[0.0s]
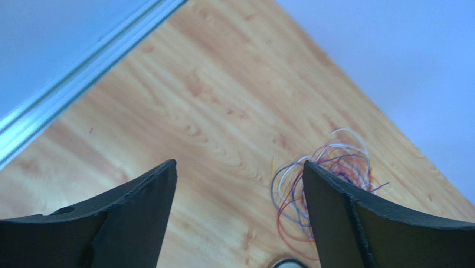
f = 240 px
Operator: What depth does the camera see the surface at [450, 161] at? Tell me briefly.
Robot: 586 mm or so.
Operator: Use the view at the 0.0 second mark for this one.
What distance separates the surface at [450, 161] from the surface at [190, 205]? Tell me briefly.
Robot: My estimate is 635 mm.
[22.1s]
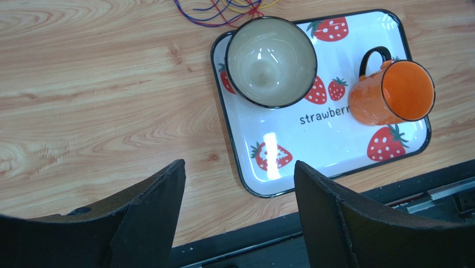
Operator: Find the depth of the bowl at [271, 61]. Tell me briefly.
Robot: Depth: 382 mm.
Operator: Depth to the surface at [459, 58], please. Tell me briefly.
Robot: Roughly 468 mm.
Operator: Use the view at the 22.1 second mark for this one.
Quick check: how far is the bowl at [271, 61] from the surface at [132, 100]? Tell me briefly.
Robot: Approximately 223 mm.
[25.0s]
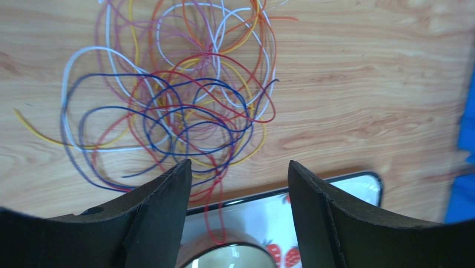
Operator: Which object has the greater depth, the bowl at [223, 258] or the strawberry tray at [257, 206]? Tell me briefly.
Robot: Probably the strawberry tray.
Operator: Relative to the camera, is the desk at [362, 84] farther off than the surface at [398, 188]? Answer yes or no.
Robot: no
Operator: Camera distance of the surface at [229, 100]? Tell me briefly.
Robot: Estimated at 271 mm.
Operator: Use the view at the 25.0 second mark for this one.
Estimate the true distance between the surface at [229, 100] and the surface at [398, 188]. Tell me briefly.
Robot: Estimated: 347 mm.
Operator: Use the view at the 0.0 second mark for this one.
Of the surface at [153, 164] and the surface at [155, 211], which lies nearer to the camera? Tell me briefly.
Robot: The surface at [155, 211] is in front.
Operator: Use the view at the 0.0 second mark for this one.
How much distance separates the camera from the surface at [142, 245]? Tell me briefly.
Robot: Depth: 97 mm.
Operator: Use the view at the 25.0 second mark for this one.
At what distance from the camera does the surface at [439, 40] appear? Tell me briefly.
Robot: Roughly 366 mm from the viewpoint.
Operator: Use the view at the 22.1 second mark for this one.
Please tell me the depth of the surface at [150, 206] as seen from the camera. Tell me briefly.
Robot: Roughly 90 mm from the viewpoint.
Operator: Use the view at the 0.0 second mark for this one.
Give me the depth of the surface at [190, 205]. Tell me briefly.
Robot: Maybe 360 mm.
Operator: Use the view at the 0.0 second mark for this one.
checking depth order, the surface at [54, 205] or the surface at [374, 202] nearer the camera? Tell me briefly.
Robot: The surface at [374, 202] is nearer.
